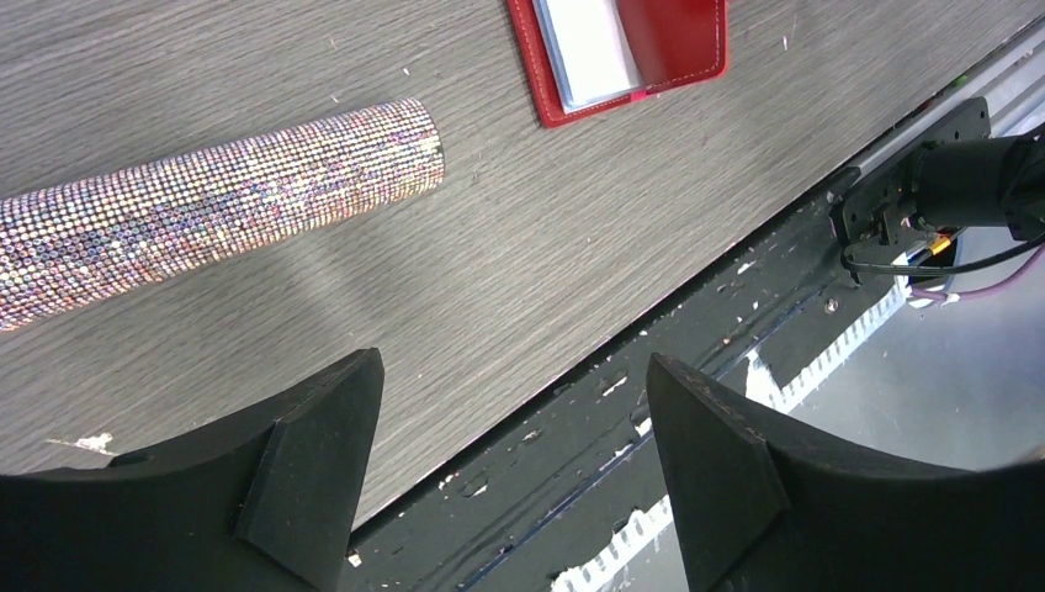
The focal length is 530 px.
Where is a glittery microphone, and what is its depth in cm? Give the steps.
Position in the image: (102, 234)
Opposite edges: (193, 153), (227, 258)
Apparent size = √((227 − 193)² + (258 − 153)²) = 110 px
True size ≈ 3.7 cm
Distance from the camera = focal length × true size / apparent size = 530 × 3.7 / 110 = 17.8 cm
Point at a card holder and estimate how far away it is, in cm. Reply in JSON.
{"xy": [673, 27], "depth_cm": 28.5}
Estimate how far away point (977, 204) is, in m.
0.36
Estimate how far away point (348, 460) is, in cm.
12.2
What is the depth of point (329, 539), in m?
0.11
